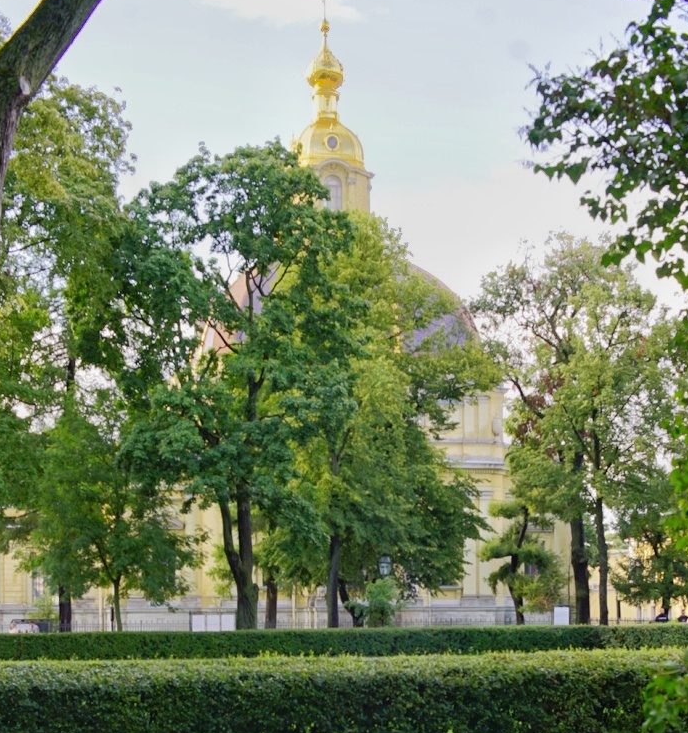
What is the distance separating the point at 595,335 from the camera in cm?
3811

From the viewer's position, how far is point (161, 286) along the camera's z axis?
95.7ft

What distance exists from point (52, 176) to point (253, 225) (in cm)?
1192

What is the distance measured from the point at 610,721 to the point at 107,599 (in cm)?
2720

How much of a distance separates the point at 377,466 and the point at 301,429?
622 centimetres

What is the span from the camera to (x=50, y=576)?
3141cm

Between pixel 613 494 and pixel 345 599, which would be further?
pixel 345 599

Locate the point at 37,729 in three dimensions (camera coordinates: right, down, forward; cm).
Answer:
(-308, 365, 1271)

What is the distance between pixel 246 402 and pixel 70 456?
14.4 ft

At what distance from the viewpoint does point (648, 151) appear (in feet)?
13.3

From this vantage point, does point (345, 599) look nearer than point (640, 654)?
No

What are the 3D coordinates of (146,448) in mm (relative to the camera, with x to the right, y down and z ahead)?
(-4467, 1860, 28940)

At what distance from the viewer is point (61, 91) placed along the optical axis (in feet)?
64.8

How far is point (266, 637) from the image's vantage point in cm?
3010

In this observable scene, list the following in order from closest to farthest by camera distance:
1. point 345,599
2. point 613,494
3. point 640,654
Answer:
point 640,654
point 613,494
point 345,599

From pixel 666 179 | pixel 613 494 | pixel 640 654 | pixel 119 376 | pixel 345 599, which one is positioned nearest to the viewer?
pixel 666 179

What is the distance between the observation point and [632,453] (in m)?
37.5

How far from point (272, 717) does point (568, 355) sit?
1098 inches

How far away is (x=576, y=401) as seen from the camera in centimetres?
3694

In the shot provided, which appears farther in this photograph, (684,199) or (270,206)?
(270,206)

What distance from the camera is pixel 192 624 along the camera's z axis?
133ft

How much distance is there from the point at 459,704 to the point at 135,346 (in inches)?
729

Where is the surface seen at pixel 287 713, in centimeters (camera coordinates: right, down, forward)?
(-60, 367, 1334)
